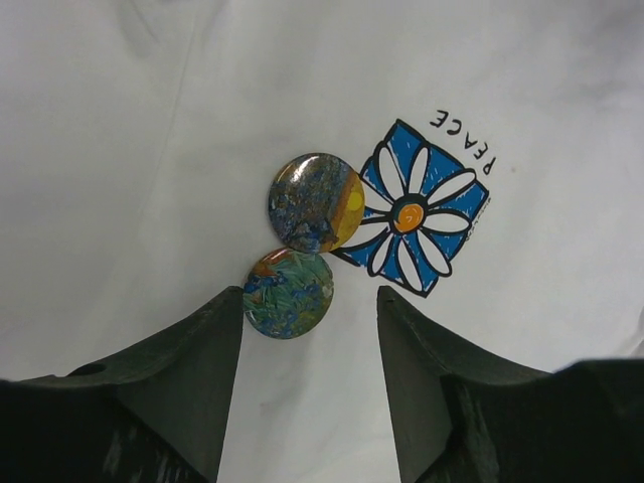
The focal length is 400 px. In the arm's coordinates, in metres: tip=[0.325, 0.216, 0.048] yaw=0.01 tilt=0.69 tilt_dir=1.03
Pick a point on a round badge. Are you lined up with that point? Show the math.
Round badge: pixel (288, 293)
Where the gripper would land, going straight down: (284, 270)
Offset right in the picture ≈ 0.002 m
Offset up in the picture ≈ -0.012 m
Picture right, in the arm's axes = (cos(yaw), sin(yaw)) = (cos(0.01), sin(0.01)) = (1.000, 0.010)
Picture up, in the arm's axes = (-sin(yaw), cos(yaw)) = (-0.010, 1.000)
Move = offset right * picture right + offset up * picture up = 0.002 * (1.000, 0.010) + (-0.012) * (-0.010, 1.000) = (0.002, -0.012) m
Goal = tip + move = (0.325, 0.216) + (0.002, -0.012) = (0.327, 0.204) m
Distance to move = sqrt(0.002^2 + (-0.012)^2) = 0.012 m
Lined up (within 0.02 m)? 0.012 < 0.02, so yes
